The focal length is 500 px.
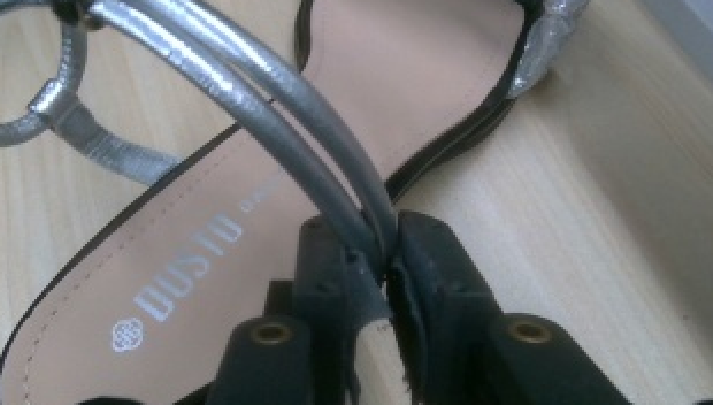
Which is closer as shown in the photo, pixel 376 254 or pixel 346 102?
pixel 376 254

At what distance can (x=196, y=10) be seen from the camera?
0.235 feet

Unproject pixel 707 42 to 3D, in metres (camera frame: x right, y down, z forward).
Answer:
(0.114, -0.052, 0.172)

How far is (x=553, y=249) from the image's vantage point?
6.04 inches

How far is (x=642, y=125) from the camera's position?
0.551 feet

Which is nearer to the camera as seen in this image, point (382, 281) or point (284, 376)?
point (284, 376)

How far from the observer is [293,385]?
0.060m

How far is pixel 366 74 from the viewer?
16.9 cm

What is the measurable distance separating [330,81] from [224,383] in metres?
0.125

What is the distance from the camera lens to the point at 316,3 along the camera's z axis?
180 millimetres

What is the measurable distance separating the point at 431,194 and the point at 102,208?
0.370 feet

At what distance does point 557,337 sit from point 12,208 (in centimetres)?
18.3

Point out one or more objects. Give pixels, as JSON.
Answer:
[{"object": "silver ankle strap", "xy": [297, 139]}]

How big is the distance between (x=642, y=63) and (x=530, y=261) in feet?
0.272

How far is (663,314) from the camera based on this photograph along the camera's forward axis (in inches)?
5.68

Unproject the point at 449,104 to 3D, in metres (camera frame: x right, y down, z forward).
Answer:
(0.029, -0.031, 0.161)

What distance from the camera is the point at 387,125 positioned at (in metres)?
0.159

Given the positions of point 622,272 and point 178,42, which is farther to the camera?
point 622,272
